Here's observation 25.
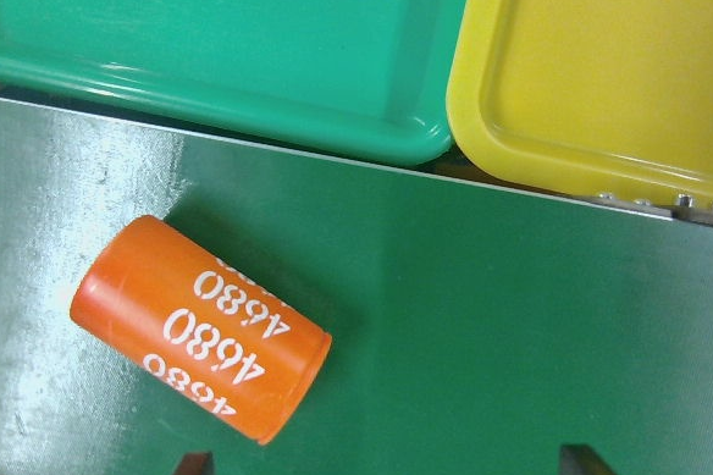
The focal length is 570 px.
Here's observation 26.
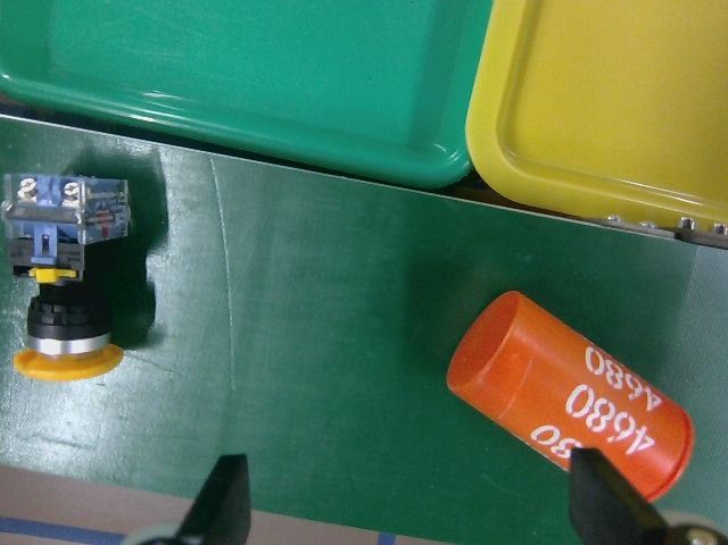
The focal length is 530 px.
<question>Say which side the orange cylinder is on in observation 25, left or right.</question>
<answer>Left.</answer>
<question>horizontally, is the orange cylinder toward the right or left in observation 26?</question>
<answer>Right.</answer>
